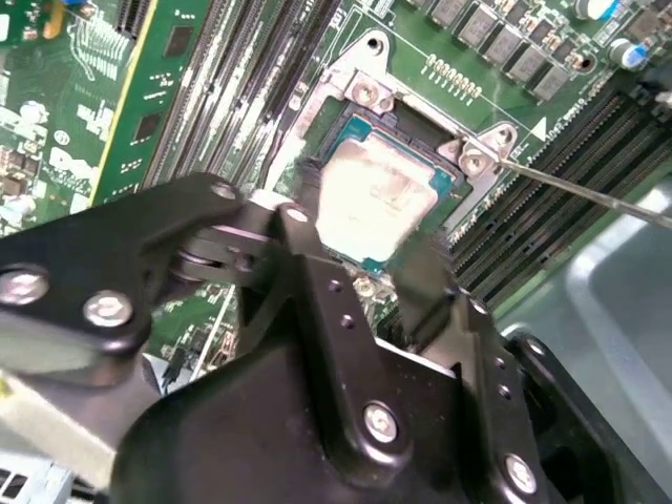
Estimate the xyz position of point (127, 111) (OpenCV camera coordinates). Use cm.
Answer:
(-5.9, -4.0, 11.8)

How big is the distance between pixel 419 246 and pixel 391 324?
61 mm

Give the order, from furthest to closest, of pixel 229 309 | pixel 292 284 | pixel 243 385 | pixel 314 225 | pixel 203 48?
pixel 229 309, pixel 203 48, pixel 314 225, pixel 292 284, pixel 243 385

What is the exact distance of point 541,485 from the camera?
6.7cm

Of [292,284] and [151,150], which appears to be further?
[151,150]

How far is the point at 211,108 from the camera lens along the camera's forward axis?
14.4 cm

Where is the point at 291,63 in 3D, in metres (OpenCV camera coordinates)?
(-0.014, -0.061, 0.136)

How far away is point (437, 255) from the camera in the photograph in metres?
0.142

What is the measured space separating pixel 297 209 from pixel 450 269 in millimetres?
57

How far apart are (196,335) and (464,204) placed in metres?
0.146

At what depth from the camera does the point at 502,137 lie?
14.9 cm

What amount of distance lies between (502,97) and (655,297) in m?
0.088

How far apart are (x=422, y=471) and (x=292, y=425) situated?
0.023 m

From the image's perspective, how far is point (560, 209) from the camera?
0.524 feet

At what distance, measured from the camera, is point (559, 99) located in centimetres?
14.0

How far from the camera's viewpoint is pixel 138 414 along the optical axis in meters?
0.061

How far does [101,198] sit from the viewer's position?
13.6 cm

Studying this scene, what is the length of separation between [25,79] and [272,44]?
88mm

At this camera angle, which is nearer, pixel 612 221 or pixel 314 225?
pixel 314 225

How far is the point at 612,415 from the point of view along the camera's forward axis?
0.446ft

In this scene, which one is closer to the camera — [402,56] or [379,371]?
[379,371]

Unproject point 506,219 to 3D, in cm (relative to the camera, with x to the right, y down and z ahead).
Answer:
(6.9, -1.2, 16.7)

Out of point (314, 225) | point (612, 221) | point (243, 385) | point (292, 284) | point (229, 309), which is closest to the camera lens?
point (243, 385)
